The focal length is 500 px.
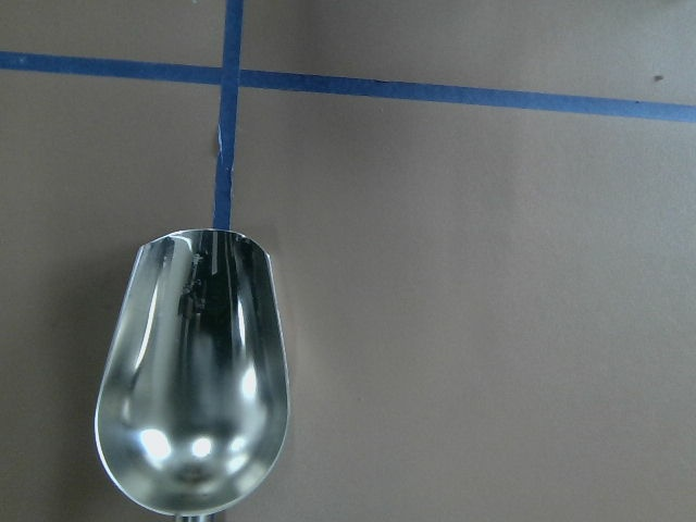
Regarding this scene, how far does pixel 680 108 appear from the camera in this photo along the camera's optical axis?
314mm

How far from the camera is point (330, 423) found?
0.304 metres

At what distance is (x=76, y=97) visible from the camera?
0.290 meters

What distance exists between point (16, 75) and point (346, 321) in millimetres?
237

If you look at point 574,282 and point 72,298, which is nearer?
point 72,298

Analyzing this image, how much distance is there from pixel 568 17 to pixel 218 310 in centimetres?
27.4

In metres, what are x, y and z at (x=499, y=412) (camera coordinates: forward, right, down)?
(0.310, 0.093, 0.095)

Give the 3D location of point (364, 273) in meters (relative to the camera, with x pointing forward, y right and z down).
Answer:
(0.303, 0.009, 0.009)

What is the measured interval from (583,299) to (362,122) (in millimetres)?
175

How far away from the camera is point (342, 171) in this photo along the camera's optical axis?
11.84 inches

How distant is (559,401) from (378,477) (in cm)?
12.1

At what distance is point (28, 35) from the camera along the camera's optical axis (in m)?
0.287

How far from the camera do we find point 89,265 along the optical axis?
0.958ft

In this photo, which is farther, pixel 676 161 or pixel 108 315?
pixel 676 161

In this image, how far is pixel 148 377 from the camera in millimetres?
269

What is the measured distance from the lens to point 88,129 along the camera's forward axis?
0.290 meters

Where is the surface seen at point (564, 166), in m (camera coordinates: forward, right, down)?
(0.310, 0.133, -0.057)

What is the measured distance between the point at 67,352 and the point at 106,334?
2.4cm

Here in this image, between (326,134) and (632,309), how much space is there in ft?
0.718

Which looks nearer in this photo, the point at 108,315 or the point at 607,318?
the point at 108,315

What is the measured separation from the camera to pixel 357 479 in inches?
12.01
